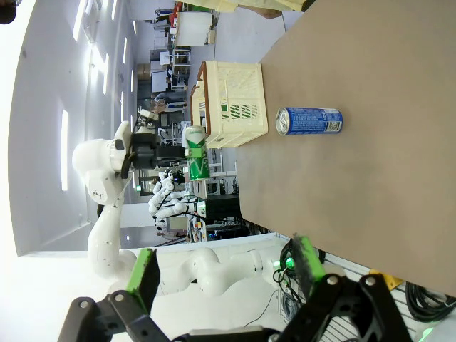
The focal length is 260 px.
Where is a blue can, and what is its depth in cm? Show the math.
Position in the image: (310, 120)
Edge pixels: (309, 108), (309, 134)
Size in the image = 134 - 108 = 26 px
True size ≈ 5.0 cm
Distance from the camera = focal length · true size / size in the image = 260 · 5.0 / 26 = 50.0 cm
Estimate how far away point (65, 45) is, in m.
2.699
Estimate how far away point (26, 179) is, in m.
2.036
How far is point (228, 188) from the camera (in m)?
4.055
